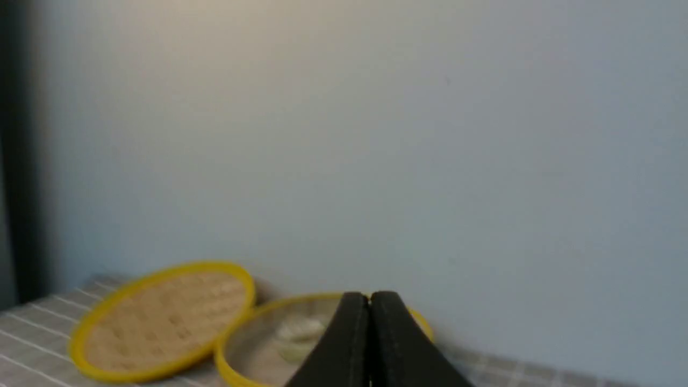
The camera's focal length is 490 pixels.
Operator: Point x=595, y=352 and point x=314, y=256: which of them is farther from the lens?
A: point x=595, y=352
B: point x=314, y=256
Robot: B
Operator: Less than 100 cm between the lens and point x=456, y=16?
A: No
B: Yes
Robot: B
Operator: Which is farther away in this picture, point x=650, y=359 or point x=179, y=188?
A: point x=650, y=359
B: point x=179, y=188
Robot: B
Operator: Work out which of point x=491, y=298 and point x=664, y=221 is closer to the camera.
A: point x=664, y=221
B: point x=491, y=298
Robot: A
